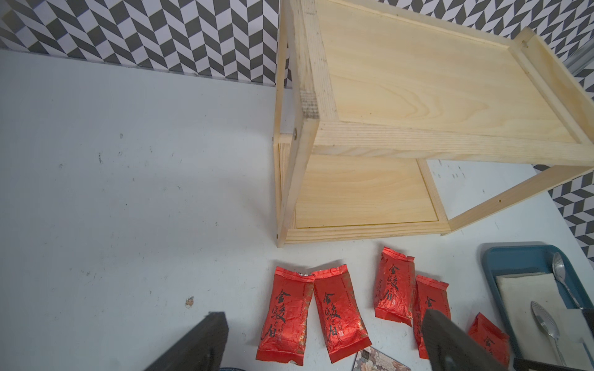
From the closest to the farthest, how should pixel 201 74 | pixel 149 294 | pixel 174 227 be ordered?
1. pixel 149 294
2. pixel 174 227
3. pixel 201 74

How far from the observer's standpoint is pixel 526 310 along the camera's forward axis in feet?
1.147

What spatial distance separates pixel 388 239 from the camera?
1.175 feet

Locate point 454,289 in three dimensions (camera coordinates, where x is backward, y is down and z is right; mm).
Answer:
(-349, 147, 238)

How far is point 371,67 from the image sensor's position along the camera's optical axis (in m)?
0.175

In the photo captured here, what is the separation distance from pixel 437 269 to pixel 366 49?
34.0 cm

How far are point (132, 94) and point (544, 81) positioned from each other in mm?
592

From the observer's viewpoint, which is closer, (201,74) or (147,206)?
(147,206)

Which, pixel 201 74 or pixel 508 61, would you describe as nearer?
pixel 508 61

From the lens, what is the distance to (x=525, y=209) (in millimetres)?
471

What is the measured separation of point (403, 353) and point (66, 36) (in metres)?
0.696

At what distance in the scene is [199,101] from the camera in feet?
1.249

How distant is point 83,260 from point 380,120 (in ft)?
1.180

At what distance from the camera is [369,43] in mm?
189

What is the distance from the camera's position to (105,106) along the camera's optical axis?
1.107 ft

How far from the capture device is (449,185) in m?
0.443

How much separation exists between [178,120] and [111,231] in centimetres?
18.9

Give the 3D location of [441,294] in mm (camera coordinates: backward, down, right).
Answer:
(-322, 143, 200)

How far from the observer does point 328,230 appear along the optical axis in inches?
12.39

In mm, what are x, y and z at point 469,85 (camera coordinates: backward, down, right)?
(-204, -102, 154)

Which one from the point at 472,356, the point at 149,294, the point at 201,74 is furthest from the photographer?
the point at 201,74

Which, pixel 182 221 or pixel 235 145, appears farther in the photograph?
pixel 235 145

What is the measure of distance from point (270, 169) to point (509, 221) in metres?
0.504
